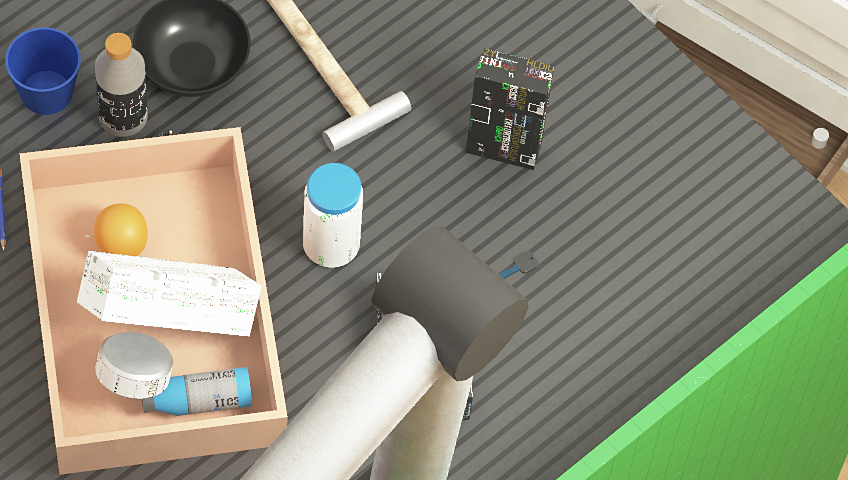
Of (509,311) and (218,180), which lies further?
(218,180)

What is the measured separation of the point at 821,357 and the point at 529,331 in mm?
346

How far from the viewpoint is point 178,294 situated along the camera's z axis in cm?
353.7

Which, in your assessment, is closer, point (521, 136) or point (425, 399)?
point (425, 399)

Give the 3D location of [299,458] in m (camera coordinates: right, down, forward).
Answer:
(-0.116, 0.204, 2.922)

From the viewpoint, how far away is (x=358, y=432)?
292.4 cm

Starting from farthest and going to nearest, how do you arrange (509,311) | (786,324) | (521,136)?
(521,136) > (786,324) > (509,311)

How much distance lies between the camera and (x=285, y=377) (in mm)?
3629

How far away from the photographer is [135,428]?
11.764ft

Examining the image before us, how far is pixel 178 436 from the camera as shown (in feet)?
11.55

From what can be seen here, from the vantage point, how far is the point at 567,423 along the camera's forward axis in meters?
3.62

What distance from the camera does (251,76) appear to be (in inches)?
150.32

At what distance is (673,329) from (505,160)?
294 millimetres

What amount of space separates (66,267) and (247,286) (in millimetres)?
241

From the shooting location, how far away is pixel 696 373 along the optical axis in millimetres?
3392

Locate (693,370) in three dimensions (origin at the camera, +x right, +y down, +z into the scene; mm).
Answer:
(292, 141, 3393)

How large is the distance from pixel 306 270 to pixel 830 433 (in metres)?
0.77
